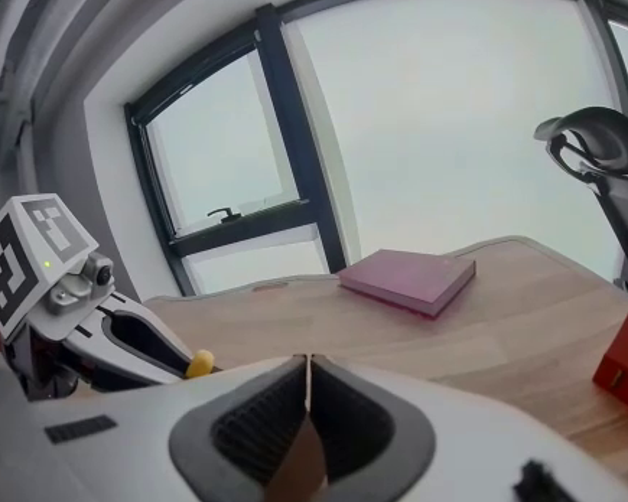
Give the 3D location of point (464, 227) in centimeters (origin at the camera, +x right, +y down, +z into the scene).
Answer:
(64.2, -10.1, 82.6)

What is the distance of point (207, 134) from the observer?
3.049 ft

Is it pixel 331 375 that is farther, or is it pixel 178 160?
pixel 178 160

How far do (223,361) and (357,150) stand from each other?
2.778 ft

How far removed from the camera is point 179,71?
0.78m

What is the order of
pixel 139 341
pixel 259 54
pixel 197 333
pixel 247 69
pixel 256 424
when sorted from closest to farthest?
pixel 256 424 → pixel 139 341 → pixel 197 333 → pixel 259 54 → pixel 247 69

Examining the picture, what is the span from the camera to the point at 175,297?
766 mm

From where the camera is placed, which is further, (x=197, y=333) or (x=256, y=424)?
(x=197, y=333)

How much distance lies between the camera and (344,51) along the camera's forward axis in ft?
2.31

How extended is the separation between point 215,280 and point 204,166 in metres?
0.63

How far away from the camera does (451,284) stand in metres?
0.31

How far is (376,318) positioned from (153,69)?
139.5 centimetres

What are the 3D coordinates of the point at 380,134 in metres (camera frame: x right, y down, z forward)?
(0.267, -0.463, 0.791)

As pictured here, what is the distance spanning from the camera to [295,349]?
1.050 ft

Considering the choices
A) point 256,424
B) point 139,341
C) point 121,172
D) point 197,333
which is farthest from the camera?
point 121,172

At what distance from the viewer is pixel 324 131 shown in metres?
0.82

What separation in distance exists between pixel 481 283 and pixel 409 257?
160 millimetres

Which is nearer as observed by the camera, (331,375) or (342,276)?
(331,375)

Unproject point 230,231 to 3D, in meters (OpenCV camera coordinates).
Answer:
(-0.409, -0.095, 1.018)

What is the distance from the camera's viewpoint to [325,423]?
87 millimetres

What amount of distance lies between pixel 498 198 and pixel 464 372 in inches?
35.74

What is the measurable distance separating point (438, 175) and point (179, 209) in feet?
4.29

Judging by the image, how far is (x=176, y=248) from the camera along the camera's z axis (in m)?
1.12
